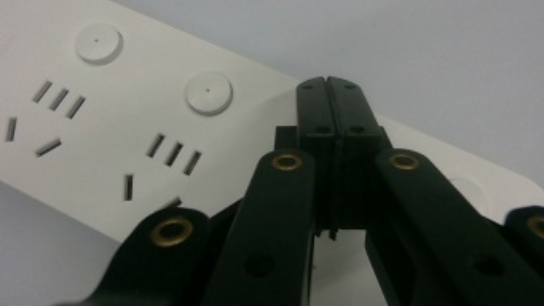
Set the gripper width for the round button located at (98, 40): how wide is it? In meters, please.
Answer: 0.015 meters
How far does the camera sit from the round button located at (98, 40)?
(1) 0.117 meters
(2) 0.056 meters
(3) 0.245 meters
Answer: (1) 0.117 meters
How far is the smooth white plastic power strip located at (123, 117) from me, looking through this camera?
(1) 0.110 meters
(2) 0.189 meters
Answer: (1) 0.110 meters
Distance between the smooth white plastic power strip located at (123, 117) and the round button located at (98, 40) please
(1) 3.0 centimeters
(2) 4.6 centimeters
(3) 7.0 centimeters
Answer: (1) 3.0 centimeters
